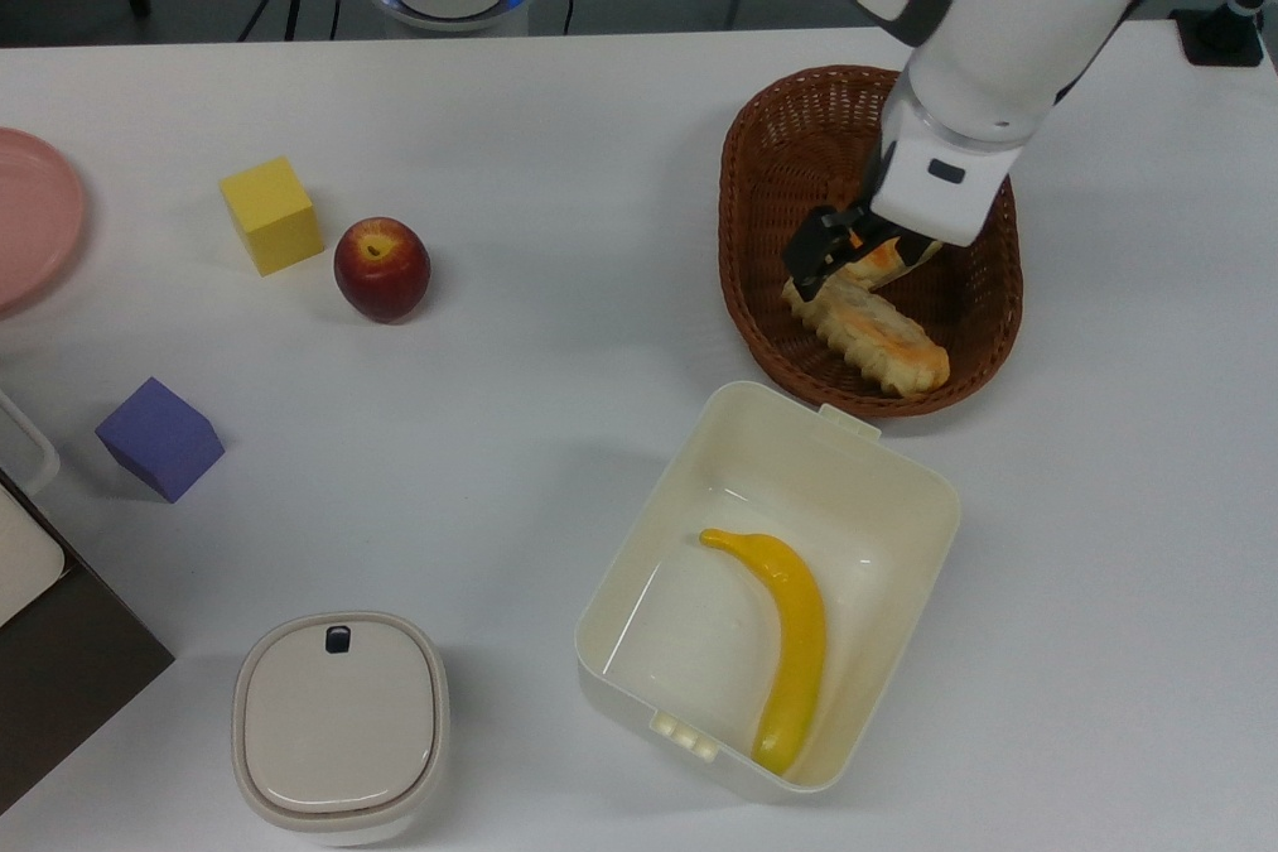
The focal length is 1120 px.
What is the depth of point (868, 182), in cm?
75.7
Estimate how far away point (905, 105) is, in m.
0.68
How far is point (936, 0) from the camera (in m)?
0.61
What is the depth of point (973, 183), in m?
0.67
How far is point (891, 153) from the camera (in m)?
0.69
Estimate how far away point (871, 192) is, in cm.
75.6
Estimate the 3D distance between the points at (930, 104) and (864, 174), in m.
0.10
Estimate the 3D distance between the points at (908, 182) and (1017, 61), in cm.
9.0
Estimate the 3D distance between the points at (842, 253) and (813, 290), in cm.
4.6
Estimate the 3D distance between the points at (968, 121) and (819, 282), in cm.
19.9
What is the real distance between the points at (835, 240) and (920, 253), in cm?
12.8
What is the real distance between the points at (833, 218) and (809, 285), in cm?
8.4
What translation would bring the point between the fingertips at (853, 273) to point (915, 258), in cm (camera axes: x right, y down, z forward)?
4.6, -1.1, -0.7
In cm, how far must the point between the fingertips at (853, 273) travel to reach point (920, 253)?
5.1
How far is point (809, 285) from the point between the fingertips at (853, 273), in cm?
5.3
